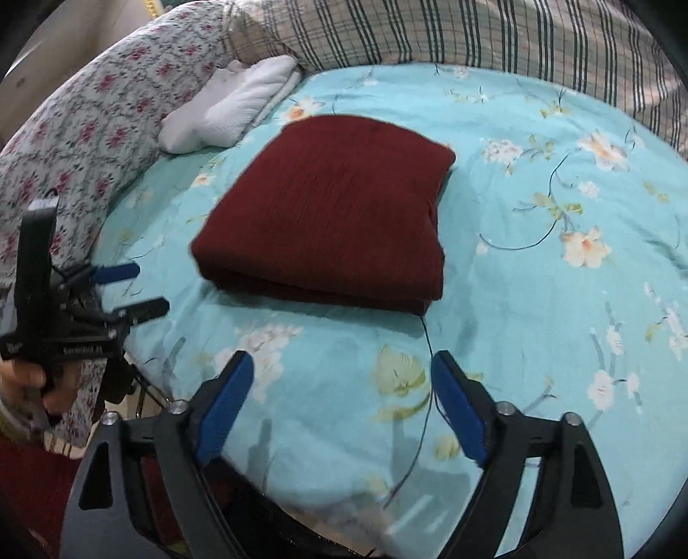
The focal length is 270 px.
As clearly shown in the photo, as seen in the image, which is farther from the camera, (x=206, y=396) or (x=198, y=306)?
(x=198, y=306)

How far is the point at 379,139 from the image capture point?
0.270 metres

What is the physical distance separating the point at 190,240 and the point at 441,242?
0.327 meters

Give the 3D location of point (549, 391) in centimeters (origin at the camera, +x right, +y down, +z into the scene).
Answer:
(14.1, 7.2, 12.6)

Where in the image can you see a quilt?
[85, 142]

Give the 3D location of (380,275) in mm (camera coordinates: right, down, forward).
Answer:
(27, -6, 178)

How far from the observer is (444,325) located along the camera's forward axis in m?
0.195

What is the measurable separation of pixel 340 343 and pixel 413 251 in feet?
0.293

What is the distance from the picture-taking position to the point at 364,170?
22.1cm

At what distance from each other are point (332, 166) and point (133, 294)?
0.334m

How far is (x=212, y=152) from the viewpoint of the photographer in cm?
50.1

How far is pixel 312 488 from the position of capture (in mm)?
149

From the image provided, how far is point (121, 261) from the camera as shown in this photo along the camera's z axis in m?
0.359

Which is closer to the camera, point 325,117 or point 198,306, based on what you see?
point 198,306

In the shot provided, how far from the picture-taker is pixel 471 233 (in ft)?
0.783

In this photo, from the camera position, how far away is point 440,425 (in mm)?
153

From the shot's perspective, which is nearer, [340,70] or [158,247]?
[158,247]

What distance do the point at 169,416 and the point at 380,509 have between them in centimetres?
15.0
